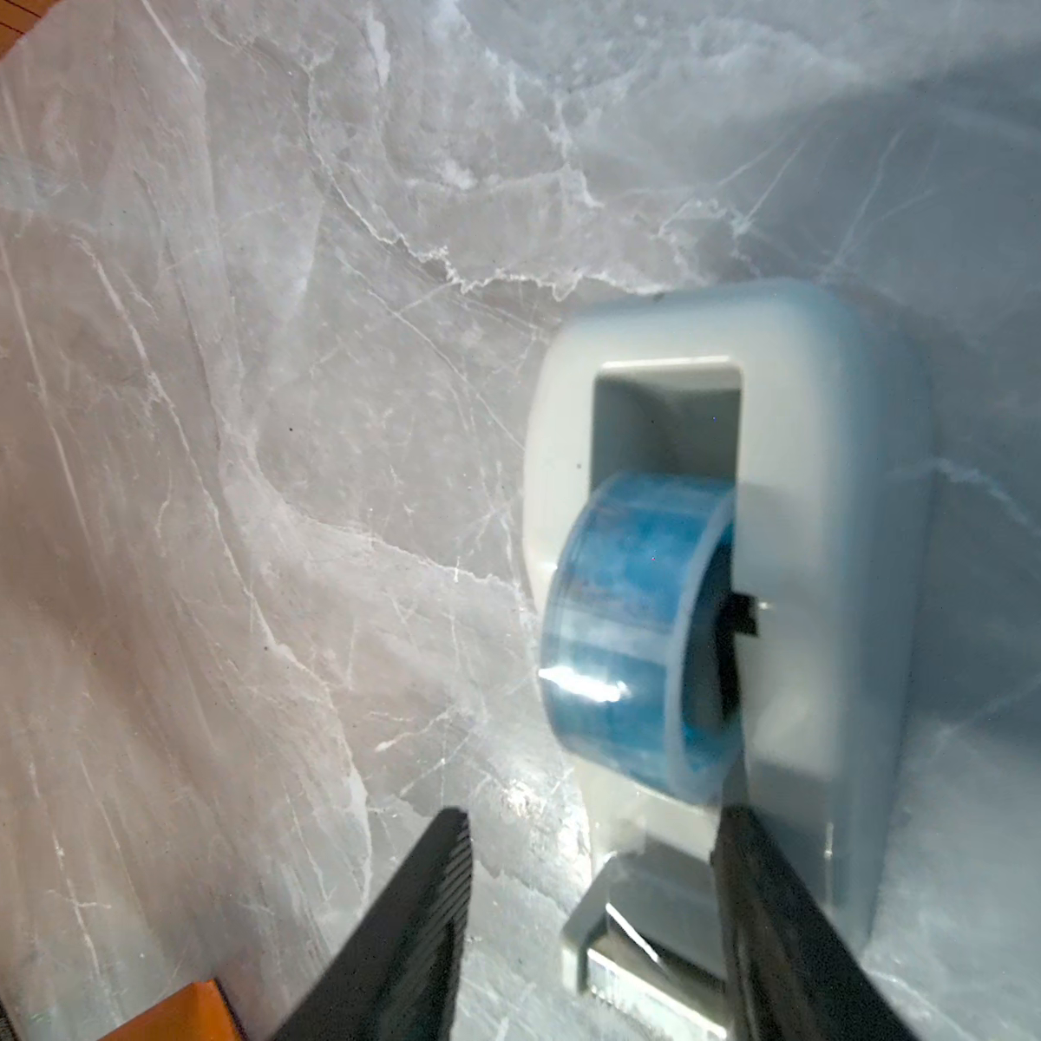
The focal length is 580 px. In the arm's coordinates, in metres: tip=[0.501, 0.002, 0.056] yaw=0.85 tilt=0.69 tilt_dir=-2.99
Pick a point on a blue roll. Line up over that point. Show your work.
Blue roll: at (631, 630)
Going straight down, the gripper lands at: (632, 806)
Error right in the picture ≈ 0.013 m
Error up in the picture ≈ 0.037 m
Picture right, in the arm's axes = (cos(yaw), sin(yaw)) = (cos(0.85), sin(0.85)) = (0.660, 0.751)
Picture up, in the arm's axes = (-sin(yaw), cos(yaw)) = (-0.751, 0.660)
Move = error right * picture right + error up * picture up = 0.013 * (0.660, 0.751) + 0.037 * (-0.751, 0.660) = (-0.019, 0.034) m
Goal = tip + move = (0.501, 0.002) + (-0.019, 0.034) = (0.482, 0.036) m
Distance to move = sqrt((-0.019)^2 + 0.034^2) = 0.039 m
Lined up already (within 0.02 m)? 0.039 >= 0.02, so no
